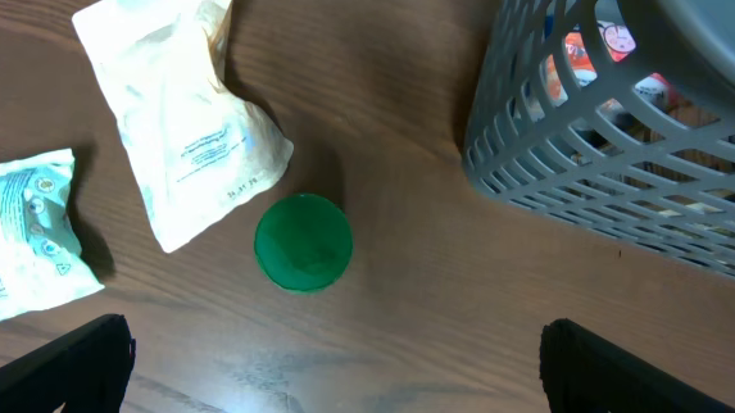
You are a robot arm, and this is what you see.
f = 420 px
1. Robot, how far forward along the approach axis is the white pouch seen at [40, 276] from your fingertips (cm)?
16.9 centimeters.
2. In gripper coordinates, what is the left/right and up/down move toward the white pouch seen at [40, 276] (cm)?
Left: 21.3 centimeters and down: 11.2 centimeters.
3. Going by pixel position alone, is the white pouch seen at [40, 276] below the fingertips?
No.
